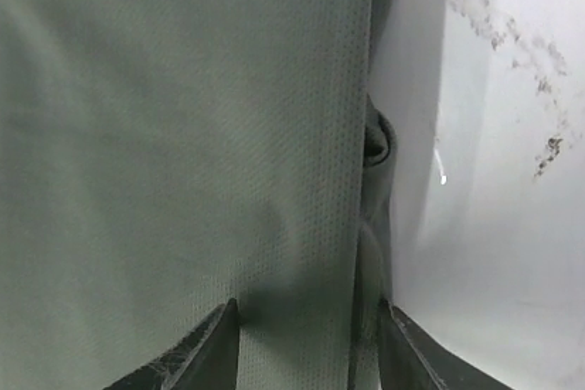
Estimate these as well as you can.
Could you work out how far sideways the hand needs to shift to line up with the grey cloth at x=119, y=111? (in millimetres) No need to be exact. Tell me briefly. About 55 millimetres left, I think.
depth of the grey cloth at x=119, y=111
(in millimetres) No need to be exact. Tell me briefly. Somewhere near 162 millimetres.
